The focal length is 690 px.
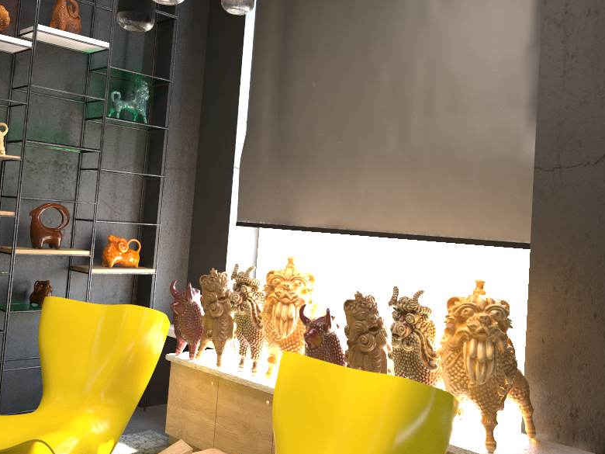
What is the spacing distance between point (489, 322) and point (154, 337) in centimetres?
168

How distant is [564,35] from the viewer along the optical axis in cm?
290

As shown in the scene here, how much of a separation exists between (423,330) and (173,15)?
302 centimetres

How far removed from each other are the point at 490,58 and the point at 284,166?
1.53 meters

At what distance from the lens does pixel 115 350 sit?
11.1ft

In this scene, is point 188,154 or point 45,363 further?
point 188,154

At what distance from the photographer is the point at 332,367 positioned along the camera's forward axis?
2.39 metres

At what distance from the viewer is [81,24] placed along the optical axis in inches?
180

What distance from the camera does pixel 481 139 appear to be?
3.41 m

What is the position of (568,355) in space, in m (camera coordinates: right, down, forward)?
(1.10, 0.53, 2.85)

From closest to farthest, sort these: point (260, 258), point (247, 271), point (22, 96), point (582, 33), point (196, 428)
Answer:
point (582, 33) → point (247, 271) → point (196, 428) → point (22, 96) → point (260, 258)

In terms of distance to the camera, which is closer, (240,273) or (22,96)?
(240,273)

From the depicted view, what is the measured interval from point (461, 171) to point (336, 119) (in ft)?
3.12

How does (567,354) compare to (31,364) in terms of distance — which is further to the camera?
(31,364)

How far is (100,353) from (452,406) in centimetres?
188

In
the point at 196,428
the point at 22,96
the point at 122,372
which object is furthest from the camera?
the point at 22,96

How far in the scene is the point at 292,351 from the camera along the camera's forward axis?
11.2 feet

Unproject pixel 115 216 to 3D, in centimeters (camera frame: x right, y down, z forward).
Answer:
(-131, -7, 484)

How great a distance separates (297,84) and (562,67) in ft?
6.07

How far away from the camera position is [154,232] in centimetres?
489

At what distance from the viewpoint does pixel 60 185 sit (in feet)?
14.9

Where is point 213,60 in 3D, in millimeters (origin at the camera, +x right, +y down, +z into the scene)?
(-655, -1229, 5001)

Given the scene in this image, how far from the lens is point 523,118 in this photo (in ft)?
10.7
